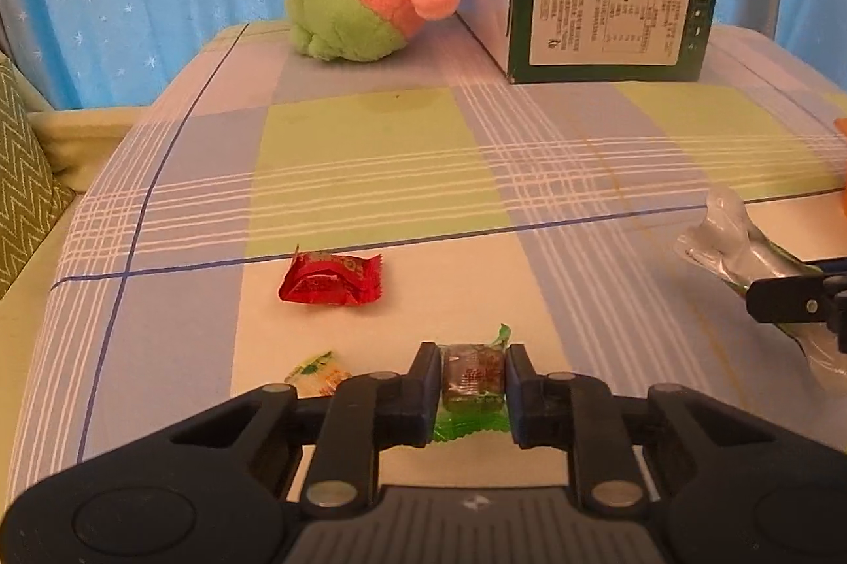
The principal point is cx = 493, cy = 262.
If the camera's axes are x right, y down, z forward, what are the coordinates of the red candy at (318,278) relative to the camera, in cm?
[-7.1, 1.9, 21.3]
